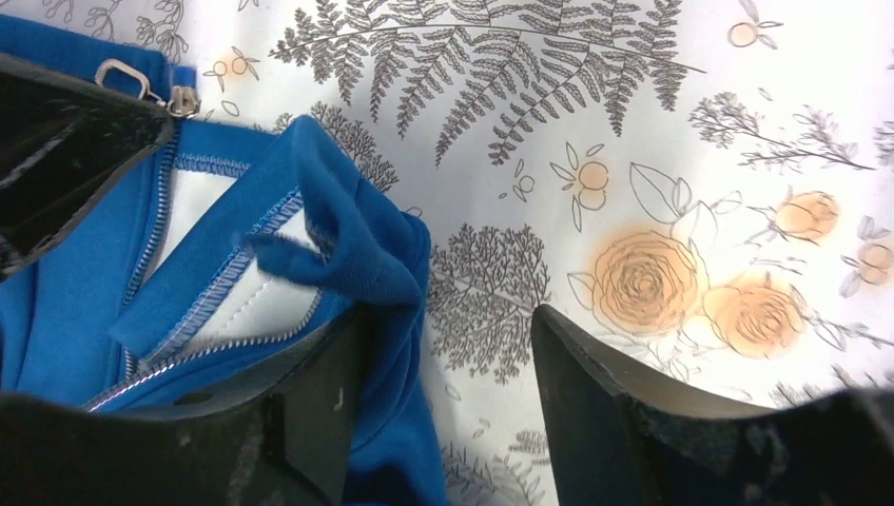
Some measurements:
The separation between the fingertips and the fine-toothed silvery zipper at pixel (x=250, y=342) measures 0.090 m.
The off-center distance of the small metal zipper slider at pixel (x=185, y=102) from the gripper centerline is 0.112 m to the left.
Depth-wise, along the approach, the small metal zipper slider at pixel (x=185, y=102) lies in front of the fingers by 0.092 m.
